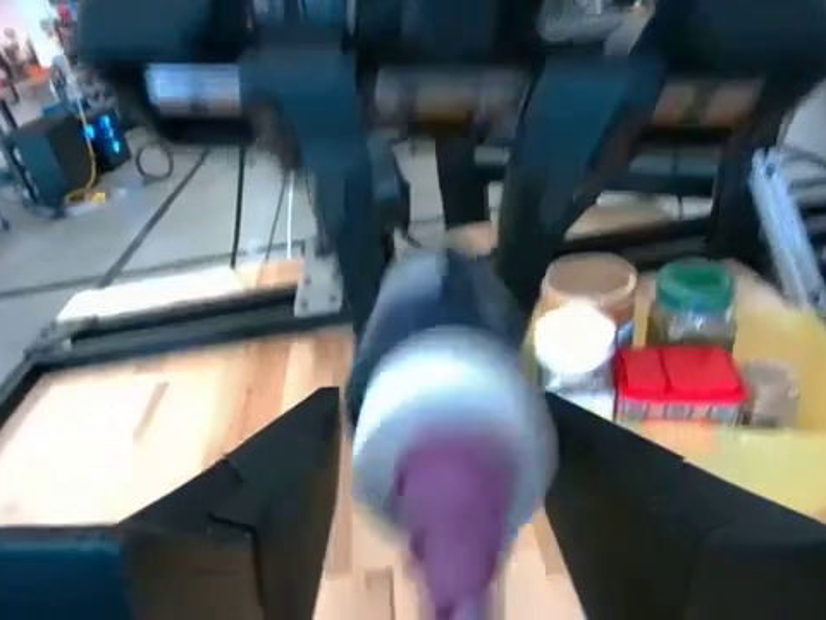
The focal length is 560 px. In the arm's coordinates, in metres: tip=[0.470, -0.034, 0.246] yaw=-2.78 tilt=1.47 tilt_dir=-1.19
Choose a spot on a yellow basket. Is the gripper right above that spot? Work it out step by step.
Yellow basket: pixel (795, 464)
Going straight down, the gripper lands at: (436, 412)
Gap right in the image ~ 0.186 m
Gap up in the image ~ 0.144 m, after correcting for the viewing angle (in raw pixels, the point is below the landing spot)
Image right, in the arm's axes = (cos(yaw), sin(yaw)) = (cos(-2.78), sin(-2.78)) = (-0.935, -0.354)
Image up, in the arm's axes = (-sin(yaw), cos(yaw)) = (0.354, -0.935)
Move = gap right * image right + gap up * image up = 0.186 * (-0.935, -0.354) + 0.144 * (0.354, -0.935) = (-0.123, -0.200) m
Goal = tip + move = (0.470, -0.034) + (-0.123, -0.200) = (0.347, -0.234) m
Length of the move = sqrt((-0.123)**2 + (-0.200)**2) = 0.235 m
Lined up (within 0.02 m)? 0.235 >= 0.02, so no
